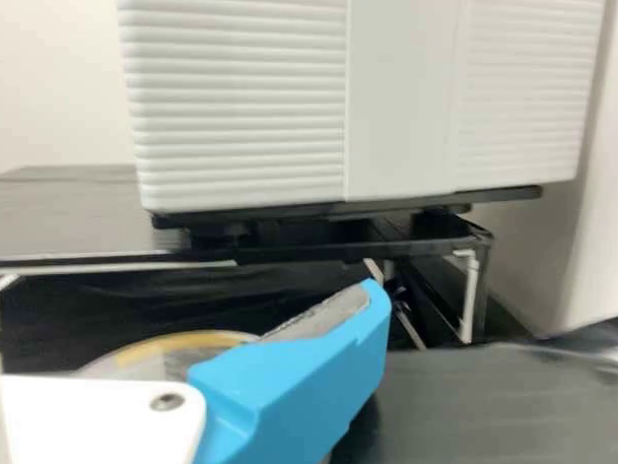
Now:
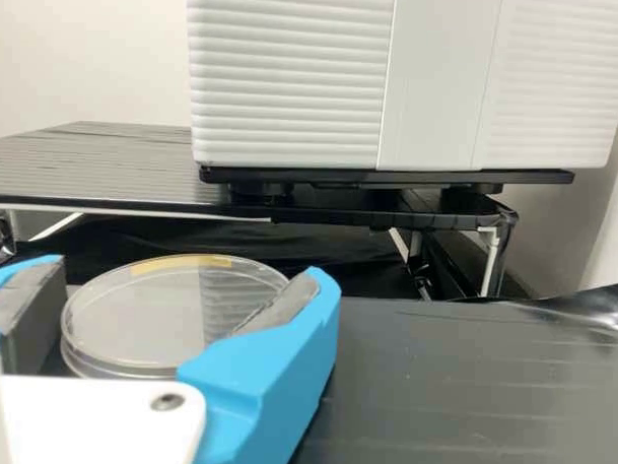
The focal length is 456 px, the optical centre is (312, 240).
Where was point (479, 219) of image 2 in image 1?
[455, 243]
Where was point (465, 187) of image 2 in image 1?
[437, 210]
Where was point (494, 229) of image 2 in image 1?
[471, 253]
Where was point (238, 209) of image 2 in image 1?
[199, 254]
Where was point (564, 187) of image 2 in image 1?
[533, 201]
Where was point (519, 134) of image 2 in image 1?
[487, 153]
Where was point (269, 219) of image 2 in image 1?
[234, 262]
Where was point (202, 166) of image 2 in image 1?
[153, 213]
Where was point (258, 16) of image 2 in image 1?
[202, 49]
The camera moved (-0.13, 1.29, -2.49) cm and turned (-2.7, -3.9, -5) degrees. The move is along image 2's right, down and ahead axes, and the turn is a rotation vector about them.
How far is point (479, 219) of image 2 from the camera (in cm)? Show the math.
Same point in image 1: (455, 243)
Lens distortion: small
Without the rotation = (455, 243) rotated by (2.7, 3.9, 5) degrees = (490, 235)
Disparity in y = 235 - 219 = 16 px
Pixels from centre = 235 - 240 = -5 px
Depth = (focal length * move down - pixels from centre * move ahead) / disparity = (456 * 1.29 - (-5) * (-2.49)) / 16 = (588.24 - 12.45) / 16 = 575.79 / 16 = 36.0 cm
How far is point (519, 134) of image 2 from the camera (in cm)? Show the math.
Same point in image 1: (487, 153)
Lens distortion: small
Without the rotation = (487, 153) rotated by (2.7, 3.9, 5) degrees = (534, 145)
Disparity in x = 534 - 519 = 15 px
Pixels from centre = 534 - 312 = 222 px
Depth = (focal length * move right - pixels from centre * move ahead) / disparity = (456 * (-0.13) - 222 * (-2.49)) / 15 = (-59.28 - (-552.78)) / 15 = 493.5 / 15 = 32.9 cm
